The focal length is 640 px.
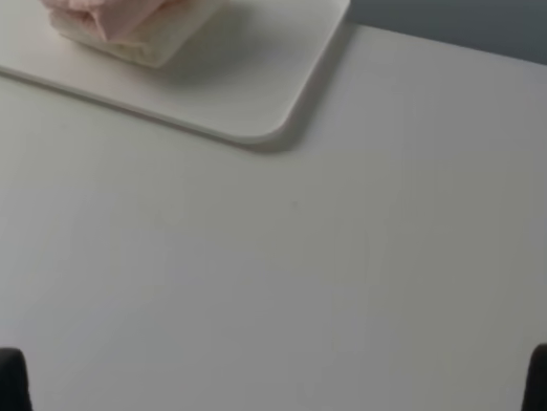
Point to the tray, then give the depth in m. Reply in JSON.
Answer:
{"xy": [255, 87], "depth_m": 0.588}

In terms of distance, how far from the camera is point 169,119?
1.749 feet

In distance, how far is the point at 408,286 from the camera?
0.442 metres

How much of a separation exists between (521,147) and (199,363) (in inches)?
12.79

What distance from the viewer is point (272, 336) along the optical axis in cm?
41.1

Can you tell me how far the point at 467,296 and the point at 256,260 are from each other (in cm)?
14.6

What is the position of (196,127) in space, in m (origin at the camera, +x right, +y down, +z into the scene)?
(-0.064, -0.065, 0.531)

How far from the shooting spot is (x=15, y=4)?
64.0cm

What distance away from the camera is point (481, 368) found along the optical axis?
407 millimetres

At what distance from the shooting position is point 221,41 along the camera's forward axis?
62.9 cm

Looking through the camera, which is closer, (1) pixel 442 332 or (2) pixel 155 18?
(1) pixel 442 332

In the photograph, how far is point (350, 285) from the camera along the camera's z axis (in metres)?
0.440

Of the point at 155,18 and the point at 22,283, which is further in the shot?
the point at 155,18

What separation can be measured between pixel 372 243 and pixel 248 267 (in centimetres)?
9.2

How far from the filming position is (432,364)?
406 mm

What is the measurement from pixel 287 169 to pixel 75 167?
0.166 metres

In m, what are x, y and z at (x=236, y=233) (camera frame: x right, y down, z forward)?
(-0.027, 0.020, 0.463)
